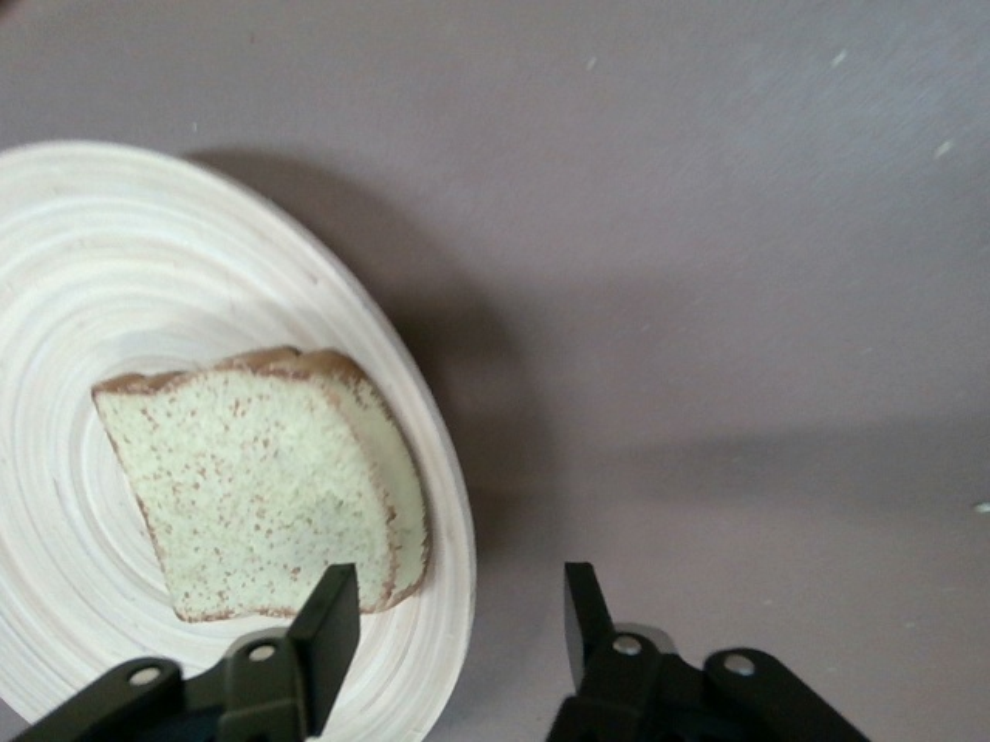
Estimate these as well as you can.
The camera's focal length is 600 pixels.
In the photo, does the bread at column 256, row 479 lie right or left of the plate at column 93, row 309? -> right
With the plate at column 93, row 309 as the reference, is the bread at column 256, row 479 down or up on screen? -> down
